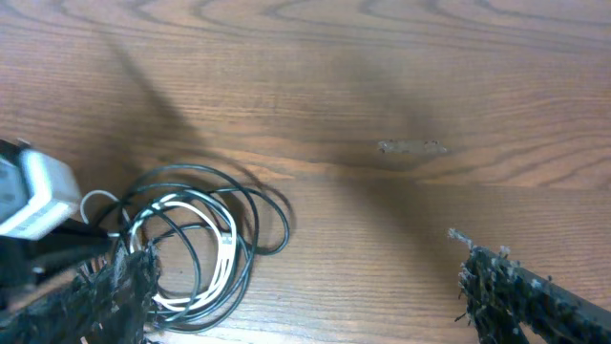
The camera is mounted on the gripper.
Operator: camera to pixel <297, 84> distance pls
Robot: 39.7 cm.
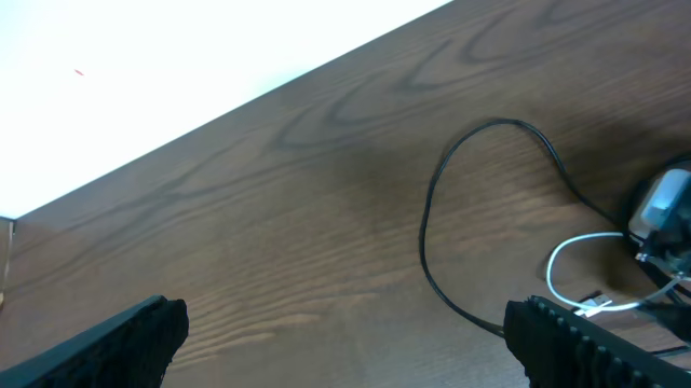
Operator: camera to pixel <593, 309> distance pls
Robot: 33.3 cm.
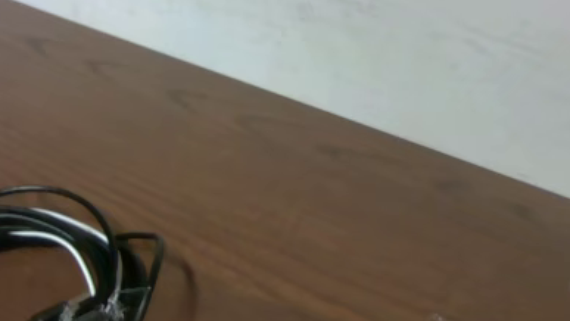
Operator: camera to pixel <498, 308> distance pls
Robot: 35.8 cm.
